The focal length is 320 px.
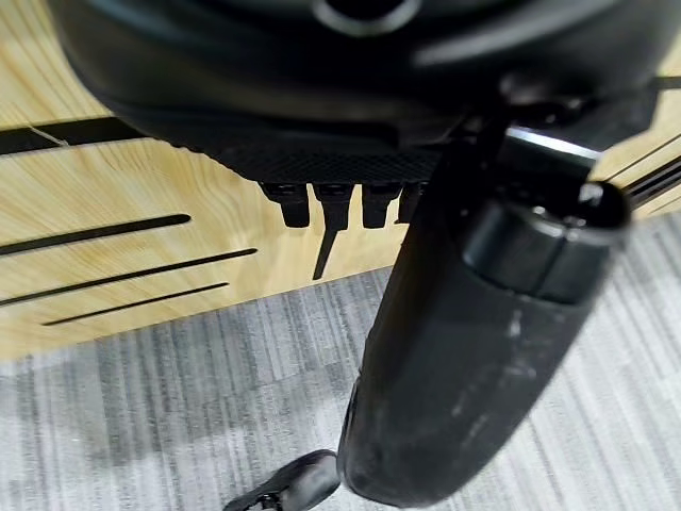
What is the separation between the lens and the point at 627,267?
84.5 centimetres

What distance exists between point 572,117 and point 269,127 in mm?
52

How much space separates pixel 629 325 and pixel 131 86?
1043 millimetres

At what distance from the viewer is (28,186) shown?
15.5 centimetres

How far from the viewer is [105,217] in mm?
200

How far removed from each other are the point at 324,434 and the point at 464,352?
0.606 metres

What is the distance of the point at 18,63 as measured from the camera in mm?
98

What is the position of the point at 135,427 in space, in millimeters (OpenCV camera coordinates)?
(-377, 265, 546)

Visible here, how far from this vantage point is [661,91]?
0.238 meters

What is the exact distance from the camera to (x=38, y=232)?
193mm

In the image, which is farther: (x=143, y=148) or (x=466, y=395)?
(x=143, y=148)

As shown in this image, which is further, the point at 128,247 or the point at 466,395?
the point at 128,247

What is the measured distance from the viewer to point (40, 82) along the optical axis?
4.23 inches

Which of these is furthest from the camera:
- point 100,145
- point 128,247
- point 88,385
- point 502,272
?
point 88,385

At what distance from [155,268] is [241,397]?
1.211 ft

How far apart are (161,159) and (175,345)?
0.524 meters

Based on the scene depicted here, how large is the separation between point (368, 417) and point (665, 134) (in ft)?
1.629

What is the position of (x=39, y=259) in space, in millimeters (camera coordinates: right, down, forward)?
(-222, -9, 222)

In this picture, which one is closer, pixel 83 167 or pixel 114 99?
pixel 114 99

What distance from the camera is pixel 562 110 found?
5.2cm

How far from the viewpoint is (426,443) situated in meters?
0.071

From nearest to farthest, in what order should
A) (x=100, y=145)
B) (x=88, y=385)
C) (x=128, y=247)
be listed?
(x=100, y=145)
(x=128, y=247)
(x=88, y=385)

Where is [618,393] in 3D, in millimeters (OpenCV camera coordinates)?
(603, 281, 741)
